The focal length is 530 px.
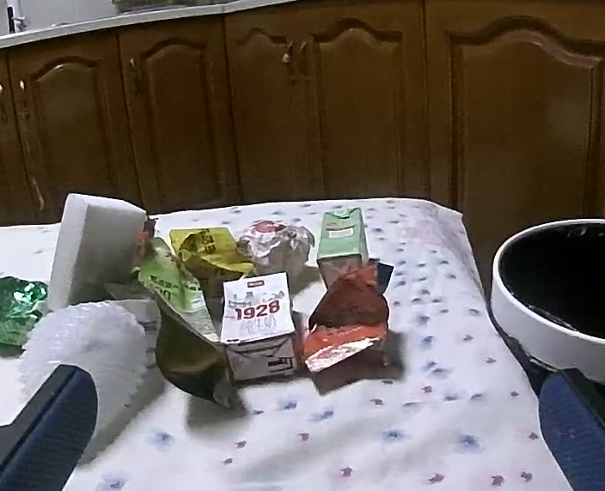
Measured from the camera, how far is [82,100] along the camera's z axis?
1.470 metres

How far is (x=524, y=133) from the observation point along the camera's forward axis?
31.91 inches

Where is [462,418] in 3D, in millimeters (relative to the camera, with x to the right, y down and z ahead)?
(87, 95, 270)

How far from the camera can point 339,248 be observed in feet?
1.289

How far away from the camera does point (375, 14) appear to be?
1020 mm

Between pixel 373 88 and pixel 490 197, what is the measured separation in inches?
14.37

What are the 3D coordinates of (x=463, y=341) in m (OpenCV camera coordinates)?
(0.106, 0.064, 0.336)

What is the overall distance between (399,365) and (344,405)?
0.167ft

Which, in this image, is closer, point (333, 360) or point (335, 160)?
point (333, 360)

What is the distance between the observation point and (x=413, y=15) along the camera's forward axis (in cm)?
93.3

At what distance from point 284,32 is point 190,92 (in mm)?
440

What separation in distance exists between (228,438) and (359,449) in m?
0.072

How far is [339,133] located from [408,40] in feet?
1.128

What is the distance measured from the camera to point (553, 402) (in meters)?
0.106

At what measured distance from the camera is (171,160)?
166.9 centimetres

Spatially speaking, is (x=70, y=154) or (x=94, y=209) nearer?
(x=94, y=209)

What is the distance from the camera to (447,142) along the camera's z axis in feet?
3.181

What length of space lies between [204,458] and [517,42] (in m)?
0.772

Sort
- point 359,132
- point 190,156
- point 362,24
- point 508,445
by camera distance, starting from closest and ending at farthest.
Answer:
point 508,445 < point 362,24 < point 359,132 < point 190,156

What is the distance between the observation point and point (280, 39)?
1362 millimetres

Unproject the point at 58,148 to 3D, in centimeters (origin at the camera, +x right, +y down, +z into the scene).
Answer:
(-74.2, -28.5, 147.4)

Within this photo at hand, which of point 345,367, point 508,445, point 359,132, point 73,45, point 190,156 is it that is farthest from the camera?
point 190,156

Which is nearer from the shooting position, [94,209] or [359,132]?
[94,209]
